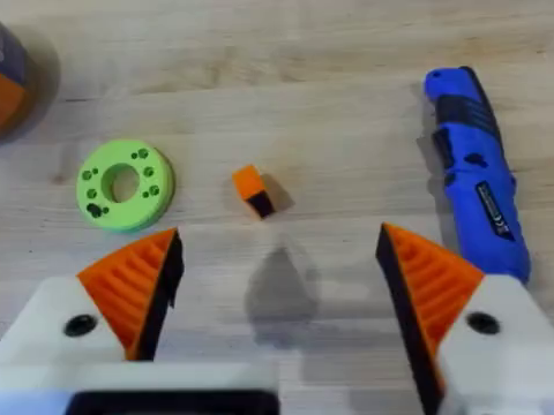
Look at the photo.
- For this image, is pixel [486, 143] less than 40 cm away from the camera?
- Yes.
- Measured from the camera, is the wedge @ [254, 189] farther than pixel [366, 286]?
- No.
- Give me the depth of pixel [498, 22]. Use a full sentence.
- Measured from the camera, pixel [498, 22] is 40.3 cm away.
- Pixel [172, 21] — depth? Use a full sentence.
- The depth of pixel [172, 21] is 43.9 cm.
